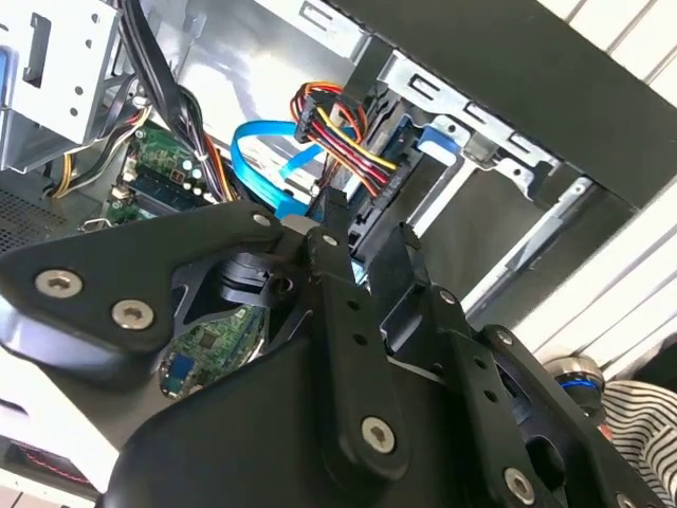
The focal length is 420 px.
Is the point at (47, 379) more in the foreground than the point at (536, 162)? yes
closest to cam between the point at (641, 37) and the point at (360, 130)? the point at (360, 130)
So how far away from us is the point at (132, 255) in this picture? No need to be exact. approximately 8 centimetres
From this vantage point, how far off is the point at (438, 358)? No need to be exact. approximately 10 centimetres
Estimate depth: the point at (90, 261). No need to be exact. approximately 7 centimetres
Determine the distance from the point at (360, 130) to the point at (536, 162). No need to be exact. approximately 10 centimetres
